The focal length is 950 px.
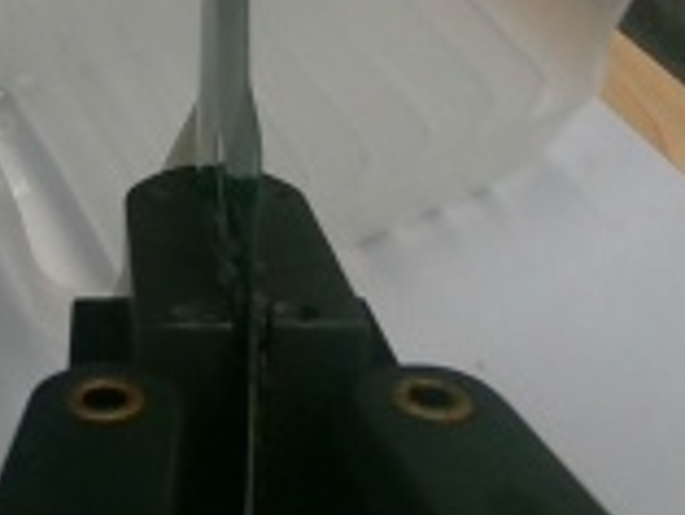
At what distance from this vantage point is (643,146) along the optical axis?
0.421 metres

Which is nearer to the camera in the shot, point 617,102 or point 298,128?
point 298,128

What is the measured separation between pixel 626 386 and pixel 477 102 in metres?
0.110

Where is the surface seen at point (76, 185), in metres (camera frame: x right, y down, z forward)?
(-0.101, -0.027, 0.349)

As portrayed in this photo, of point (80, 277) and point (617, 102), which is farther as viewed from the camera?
point (617, 102)

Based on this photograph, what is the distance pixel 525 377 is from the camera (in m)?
0.351

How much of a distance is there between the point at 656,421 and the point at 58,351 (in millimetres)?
203

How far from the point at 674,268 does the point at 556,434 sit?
89 mm

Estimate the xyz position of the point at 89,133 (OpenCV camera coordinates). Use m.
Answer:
(-0.099, -0.049, 0.361)

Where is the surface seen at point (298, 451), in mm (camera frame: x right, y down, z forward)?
(-4, 16, 81)

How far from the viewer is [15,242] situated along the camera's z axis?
31.2cm

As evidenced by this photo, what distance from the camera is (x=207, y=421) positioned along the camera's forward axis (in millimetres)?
81

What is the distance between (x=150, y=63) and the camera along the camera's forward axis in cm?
37.8

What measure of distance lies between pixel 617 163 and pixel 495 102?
0.303 feet

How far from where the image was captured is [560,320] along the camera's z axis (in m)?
0.366

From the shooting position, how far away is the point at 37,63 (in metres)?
0.362

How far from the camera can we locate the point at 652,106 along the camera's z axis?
0.457 m

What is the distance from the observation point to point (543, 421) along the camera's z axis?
34.3 centimetres

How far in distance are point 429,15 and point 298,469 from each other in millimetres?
299

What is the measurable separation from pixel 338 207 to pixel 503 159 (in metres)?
0.080
